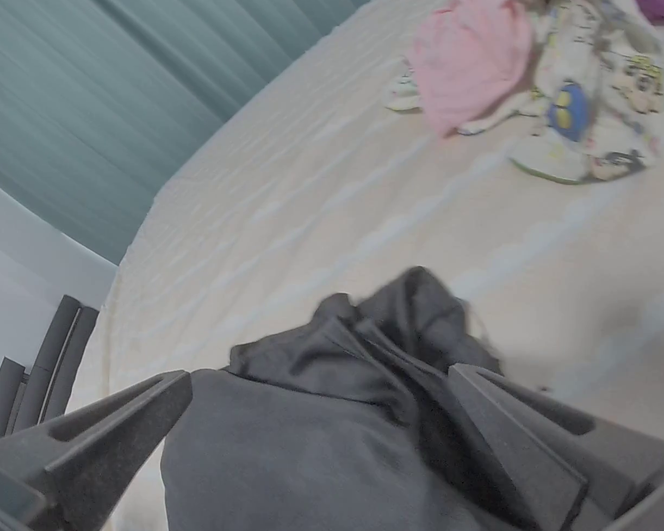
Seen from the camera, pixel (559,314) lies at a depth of 13.1 centimeters.
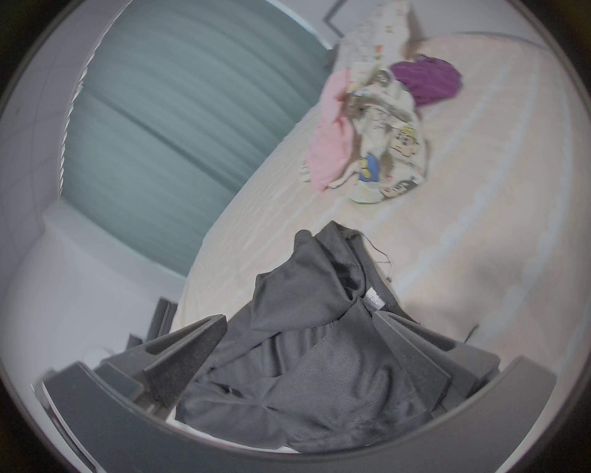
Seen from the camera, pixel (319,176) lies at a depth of 28.2 centimeters.
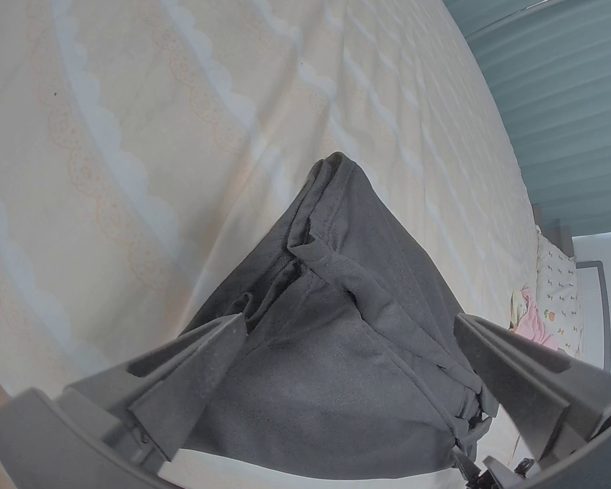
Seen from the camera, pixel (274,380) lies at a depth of 13.4 centimeters.
